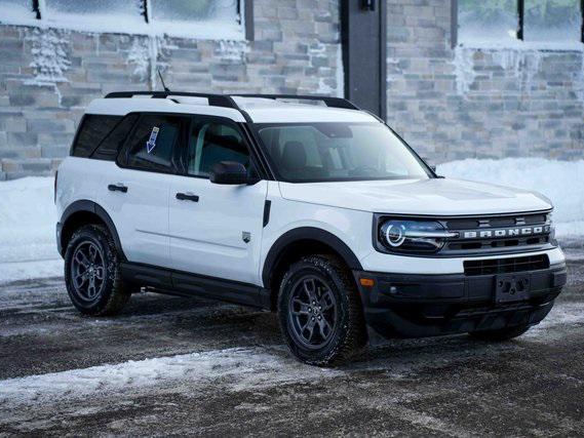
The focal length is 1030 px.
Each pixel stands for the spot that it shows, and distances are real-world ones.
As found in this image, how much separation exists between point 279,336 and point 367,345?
48.4 inches

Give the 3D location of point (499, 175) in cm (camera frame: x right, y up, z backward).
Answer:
(390, 81, -1927)

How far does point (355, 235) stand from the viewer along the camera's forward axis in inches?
266

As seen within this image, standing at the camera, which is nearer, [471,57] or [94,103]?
[94,103]

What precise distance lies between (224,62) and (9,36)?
3628 millimetres

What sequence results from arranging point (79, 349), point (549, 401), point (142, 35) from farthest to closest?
point (142, 35)
point (79, 349)
point (549, 401)

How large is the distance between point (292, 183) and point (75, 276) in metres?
2.72

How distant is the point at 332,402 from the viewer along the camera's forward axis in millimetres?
6076

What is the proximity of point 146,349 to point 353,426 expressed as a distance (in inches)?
96.8

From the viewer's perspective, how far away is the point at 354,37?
18035mm

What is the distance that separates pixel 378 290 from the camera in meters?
6.60

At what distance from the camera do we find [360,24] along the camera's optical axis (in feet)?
59.3

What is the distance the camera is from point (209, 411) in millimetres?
5896

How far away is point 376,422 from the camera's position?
5679mm

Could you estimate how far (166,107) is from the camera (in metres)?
8.55

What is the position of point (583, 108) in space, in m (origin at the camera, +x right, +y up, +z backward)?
(6.01, 2.28, -21.10)

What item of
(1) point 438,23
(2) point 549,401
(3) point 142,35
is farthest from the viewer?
(1) point 438,23

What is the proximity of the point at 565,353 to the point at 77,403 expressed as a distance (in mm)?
3479

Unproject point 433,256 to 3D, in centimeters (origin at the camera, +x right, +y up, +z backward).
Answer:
(91, -24, -661)

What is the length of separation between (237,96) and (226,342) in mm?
2134

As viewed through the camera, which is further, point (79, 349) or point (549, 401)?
point (79, 349)

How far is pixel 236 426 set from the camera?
5.61m

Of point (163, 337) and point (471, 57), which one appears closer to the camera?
point (163, 337)
